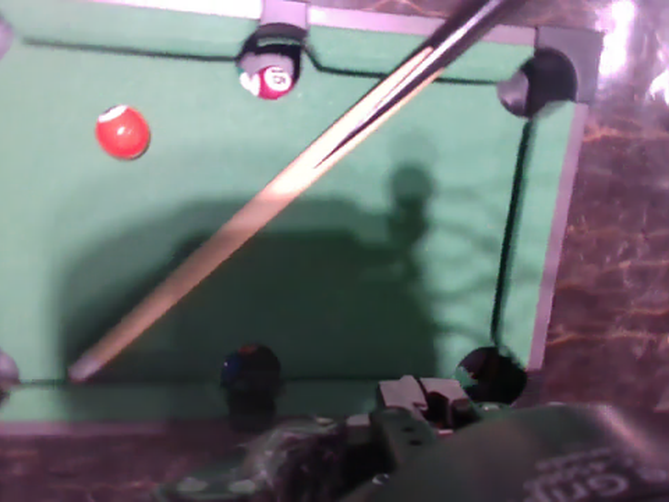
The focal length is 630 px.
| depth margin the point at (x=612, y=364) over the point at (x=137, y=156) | 156 mm |
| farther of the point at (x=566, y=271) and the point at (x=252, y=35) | the point at (x=566, y=271) |
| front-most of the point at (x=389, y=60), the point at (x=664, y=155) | the point at (x=389, y=60) |
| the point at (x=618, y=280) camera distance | 465 mm |
